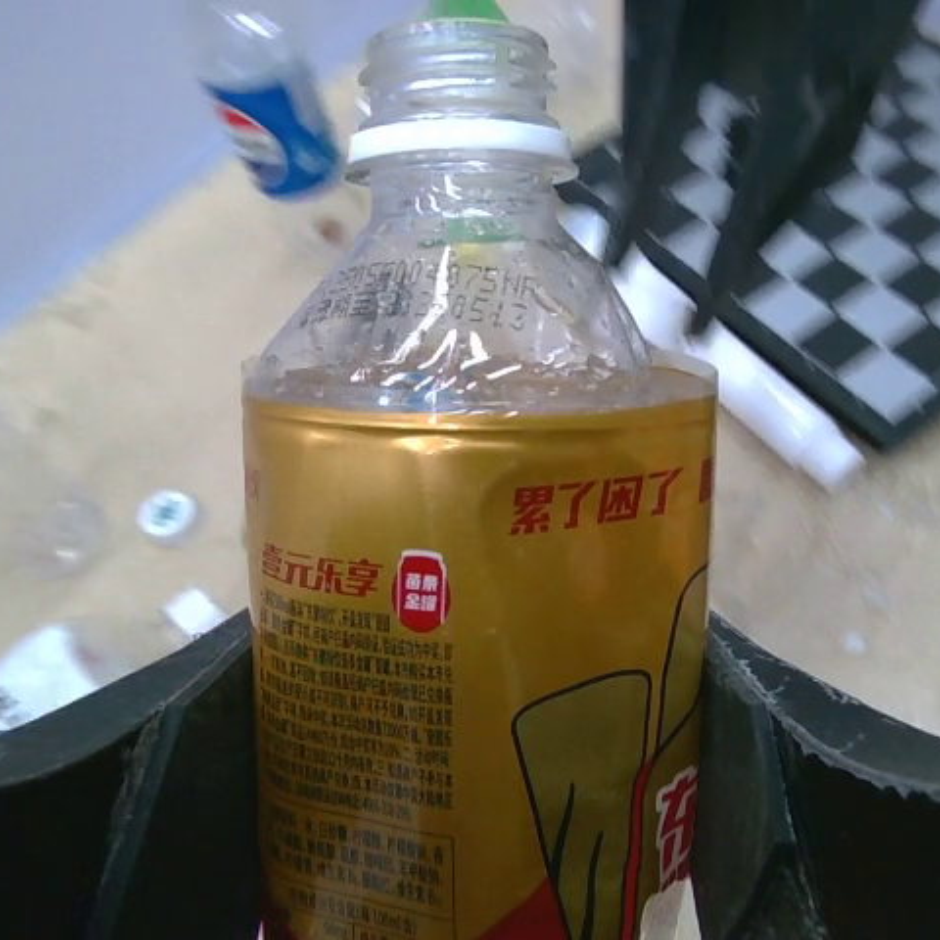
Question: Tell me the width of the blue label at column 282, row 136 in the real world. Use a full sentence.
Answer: The real-world width of the blue label at column 282, row 136 is close to 2.3 inches.

